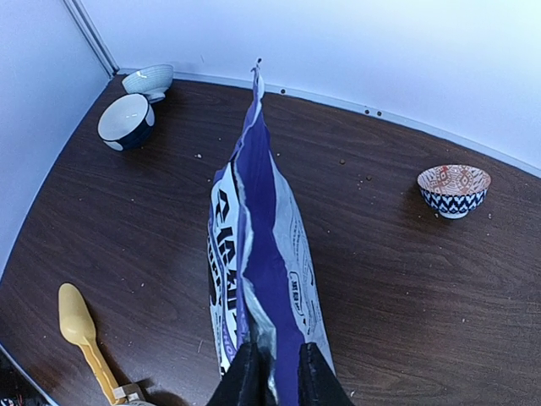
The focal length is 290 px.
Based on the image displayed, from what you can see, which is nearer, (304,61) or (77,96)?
(304,61)

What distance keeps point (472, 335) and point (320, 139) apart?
408 millimetres

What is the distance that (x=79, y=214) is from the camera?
458 mm

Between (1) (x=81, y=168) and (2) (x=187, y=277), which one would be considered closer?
(2) (x=187, y=277)

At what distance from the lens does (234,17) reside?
0.436 metres

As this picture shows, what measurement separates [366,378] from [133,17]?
78.3 centimetres

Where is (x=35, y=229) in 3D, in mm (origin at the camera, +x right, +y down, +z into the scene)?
(-500, 60, 453)

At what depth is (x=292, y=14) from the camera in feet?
1.312

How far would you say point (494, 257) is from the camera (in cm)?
37.3

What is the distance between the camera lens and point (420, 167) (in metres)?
0.450

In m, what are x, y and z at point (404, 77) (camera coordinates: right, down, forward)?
(0.224, -0.213, 0.430)

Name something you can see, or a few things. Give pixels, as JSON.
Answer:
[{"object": "bag", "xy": [254, 245]}]

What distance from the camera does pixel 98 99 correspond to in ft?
1.932

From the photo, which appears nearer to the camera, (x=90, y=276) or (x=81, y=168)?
(x=90, y=276)

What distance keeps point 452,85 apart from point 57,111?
0.846 meters

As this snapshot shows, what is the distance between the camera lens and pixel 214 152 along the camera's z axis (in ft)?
1.602

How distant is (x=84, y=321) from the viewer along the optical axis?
35.5 cm

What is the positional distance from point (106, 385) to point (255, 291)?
0.403 meters
